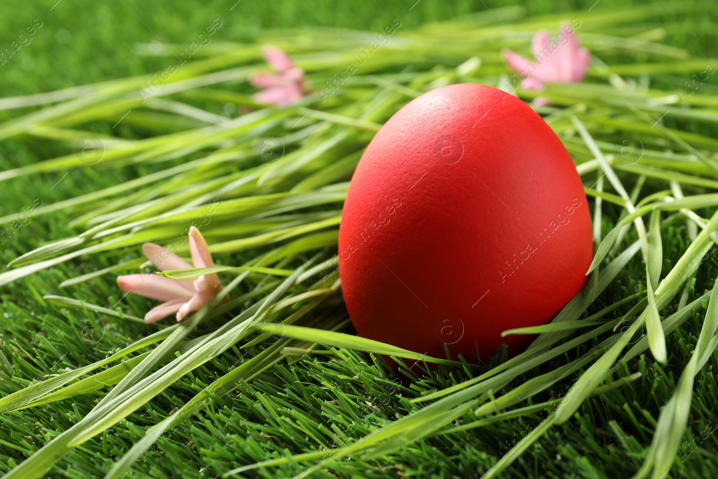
[request] Tell me how long the pink flower petal at column 153, row 287 is, end to end. (in mm) Just the number.
[reply] 15
[request] Which is the more distant of the pink flower at column 174, row 288 and the red egg at column 461, row 226?
[reply] pink flower
[request] Confirm or deny: the pink flower at column 174, row 288 is wider than 7.4 mm.
[reply] yes
[request] From this photo, how wide is the red egg at column 461, row 226? (in mm) Just the number.
[reply] 45
[request] Please work out how wide the pink flower petal at column 153, row 287 is. (in mm) Just the number.
[reply] 5
[request] How far does the pink flower petal at column 153, row 287 lie from the point of view of this shot? (in mm) Just the number.
[reply] 140
